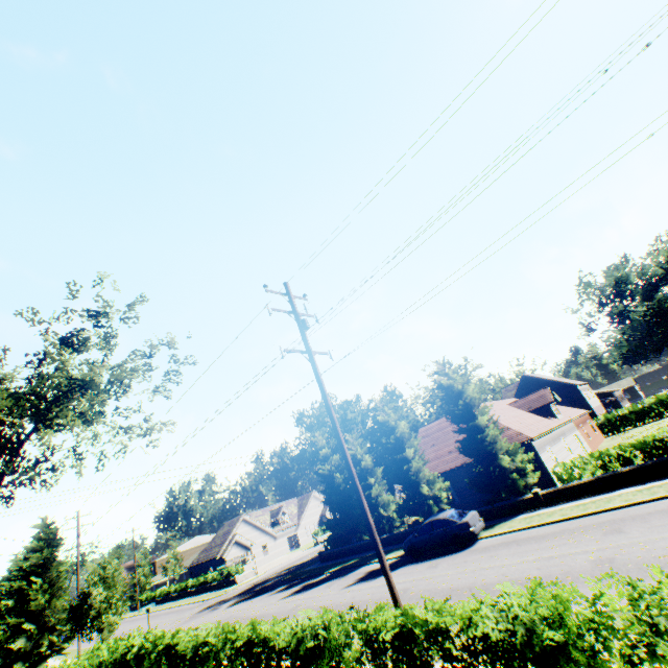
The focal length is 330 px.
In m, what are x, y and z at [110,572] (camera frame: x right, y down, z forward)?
(-14.99, 15.97, 22.36)

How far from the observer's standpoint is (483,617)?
18.1 feet

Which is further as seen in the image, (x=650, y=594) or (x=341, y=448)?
(x=341, y=448)

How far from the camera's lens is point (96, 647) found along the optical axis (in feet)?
59.6

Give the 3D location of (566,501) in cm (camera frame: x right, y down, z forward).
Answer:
(1255, 905, 1805)

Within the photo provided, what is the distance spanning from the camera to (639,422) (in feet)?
130

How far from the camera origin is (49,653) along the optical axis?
91.1 ft

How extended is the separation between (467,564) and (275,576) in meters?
26.4

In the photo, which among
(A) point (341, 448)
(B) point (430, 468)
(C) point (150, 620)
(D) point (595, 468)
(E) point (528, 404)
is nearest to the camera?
(A) point (341, 448)

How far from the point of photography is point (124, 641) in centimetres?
1622

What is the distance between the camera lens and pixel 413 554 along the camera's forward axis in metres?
19.2

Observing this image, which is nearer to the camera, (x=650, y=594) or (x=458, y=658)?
(x=650, y=594)

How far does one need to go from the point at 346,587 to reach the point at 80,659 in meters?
14.5

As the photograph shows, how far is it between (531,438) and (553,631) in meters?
20.8

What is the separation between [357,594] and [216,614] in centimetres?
1633

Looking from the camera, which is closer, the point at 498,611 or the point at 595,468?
the point at 498,611

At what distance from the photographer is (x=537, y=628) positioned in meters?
5.17

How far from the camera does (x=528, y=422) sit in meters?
28.1

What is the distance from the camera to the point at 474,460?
22938 mm

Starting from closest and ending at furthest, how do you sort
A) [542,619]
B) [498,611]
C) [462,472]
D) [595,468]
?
[542,619]
[498,611]
[595,468]
[462,472]

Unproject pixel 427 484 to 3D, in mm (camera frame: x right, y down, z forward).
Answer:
(6970, 11254, 24922)

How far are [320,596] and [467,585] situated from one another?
10307 mm

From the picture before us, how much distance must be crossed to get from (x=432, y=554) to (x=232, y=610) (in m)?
16.9
